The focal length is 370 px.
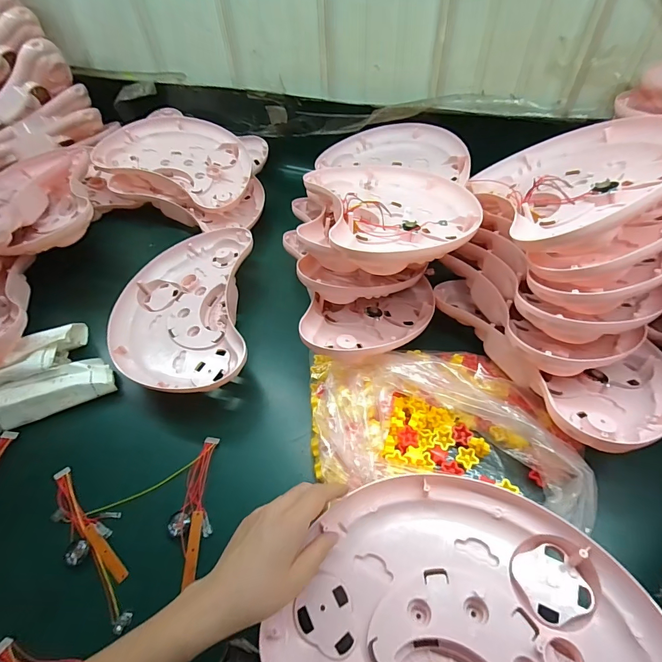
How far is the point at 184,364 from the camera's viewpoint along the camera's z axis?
55.6 cm

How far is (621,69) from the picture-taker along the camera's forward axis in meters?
0.60

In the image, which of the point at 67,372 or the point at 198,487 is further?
the point at 67,372

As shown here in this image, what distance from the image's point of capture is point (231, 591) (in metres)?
0.30

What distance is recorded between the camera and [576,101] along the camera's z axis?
647 millimetres

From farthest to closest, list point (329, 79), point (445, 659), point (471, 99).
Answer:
point (329, 79) → point (471, 99) → point (445, 659)

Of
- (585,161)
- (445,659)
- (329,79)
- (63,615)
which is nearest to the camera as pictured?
(445,659)

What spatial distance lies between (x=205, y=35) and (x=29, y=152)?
517mm

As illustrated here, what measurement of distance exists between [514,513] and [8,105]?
1.26 metres

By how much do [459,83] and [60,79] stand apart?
3.017 ft

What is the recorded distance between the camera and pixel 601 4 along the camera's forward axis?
1.802ft

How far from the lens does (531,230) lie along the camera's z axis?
1.448 feet

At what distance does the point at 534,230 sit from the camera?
44.0cm

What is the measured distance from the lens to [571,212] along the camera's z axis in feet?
1.49

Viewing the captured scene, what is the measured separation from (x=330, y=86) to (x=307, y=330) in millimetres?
585

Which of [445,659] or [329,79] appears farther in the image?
[329,79]

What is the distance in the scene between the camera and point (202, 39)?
82.6cm

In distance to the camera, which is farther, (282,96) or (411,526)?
(282,96)

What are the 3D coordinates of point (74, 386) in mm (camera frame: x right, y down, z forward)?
(-377, 81, 547)

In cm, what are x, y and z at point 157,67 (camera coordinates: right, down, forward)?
(-43.4, -66.0, 93.2)

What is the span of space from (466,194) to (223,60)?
65.8cm

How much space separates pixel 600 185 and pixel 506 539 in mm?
409

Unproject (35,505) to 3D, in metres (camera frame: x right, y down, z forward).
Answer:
(-0.375, 0.222, 0.473)
